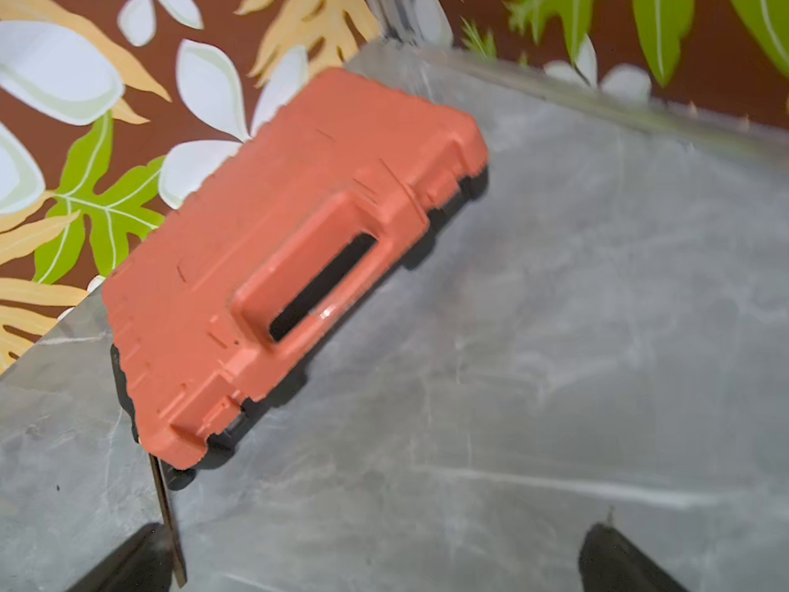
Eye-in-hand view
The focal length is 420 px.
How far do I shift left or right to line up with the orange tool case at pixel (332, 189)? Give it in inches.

Left by 1.1 in

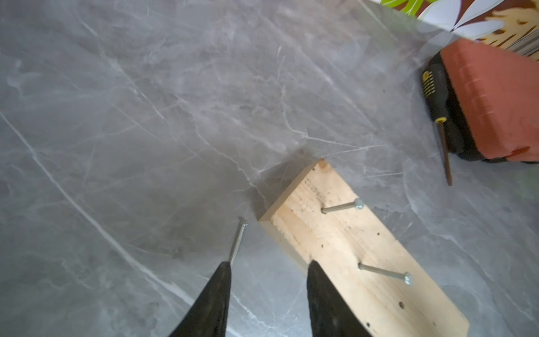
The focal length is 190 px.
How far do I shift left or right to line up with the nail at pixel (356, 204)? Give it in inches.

Right by 2.3 in

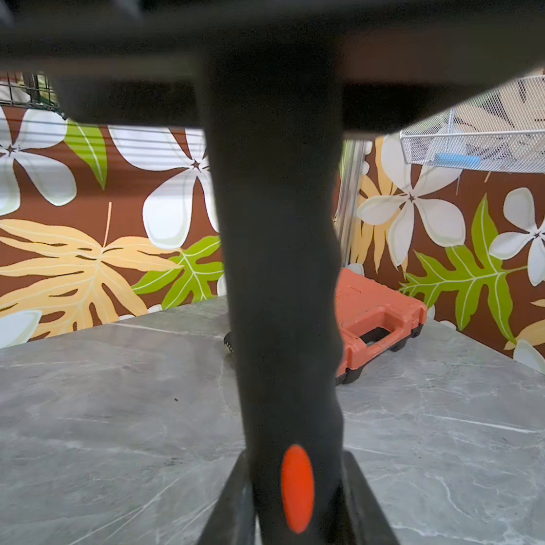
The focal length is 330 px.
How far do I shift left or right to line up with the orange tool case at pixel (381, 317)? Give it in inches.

Right by 5.3 in

